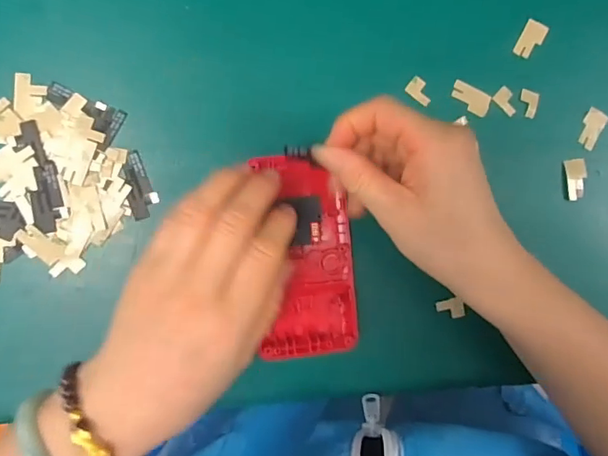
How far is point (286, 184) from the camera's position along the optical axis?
30.7 centimetres

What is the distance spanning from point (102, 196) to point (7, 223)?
5.5 cm

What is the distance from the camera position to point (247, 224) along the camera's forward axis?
0.236m

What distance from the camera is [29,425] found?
247 mm

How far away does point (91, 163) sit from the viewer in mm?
293

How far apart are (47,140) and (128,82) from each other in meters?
0.310

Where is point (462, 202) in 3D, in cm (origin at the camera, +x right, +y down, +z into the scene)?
(7.6, -1.4, 23.6)

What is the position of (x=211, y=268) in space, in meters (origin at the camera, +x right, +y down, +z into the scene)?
(-0.042, 0.017, 0.227)

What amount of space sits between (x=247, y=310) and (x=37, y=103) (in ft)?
0.590

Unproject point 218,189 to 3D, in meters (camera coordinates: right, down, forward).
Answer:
(-0.043, -0.021, 0.244)

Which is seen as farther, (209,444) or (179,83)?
(179,83)

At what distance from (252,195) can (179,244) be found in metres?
0.042

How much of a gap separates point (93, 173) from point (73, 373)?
0.112 metres

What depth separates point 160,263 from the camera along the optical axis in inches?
9.28

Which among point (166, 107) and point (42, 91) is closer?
point (42, 91)

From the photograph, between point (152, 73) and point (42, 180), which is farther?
point (152, 73)

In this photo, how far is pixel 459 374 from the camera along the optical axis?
333mm

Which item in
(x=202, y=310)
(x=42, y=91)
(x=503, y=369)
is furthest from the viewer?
(x=503, y=369)

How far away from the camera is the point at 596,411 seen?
10.78 inches

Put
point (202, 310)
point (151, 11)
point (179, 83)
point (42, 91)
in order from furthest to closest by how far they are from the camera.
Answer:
point (179, 83) > point (151, 11) > point (42, 91) > point (202, 310)

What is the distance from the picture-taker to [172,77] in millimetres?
584

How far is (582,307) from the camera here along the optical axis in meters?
0.266

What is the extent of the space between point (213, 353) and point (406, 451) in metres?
0.103
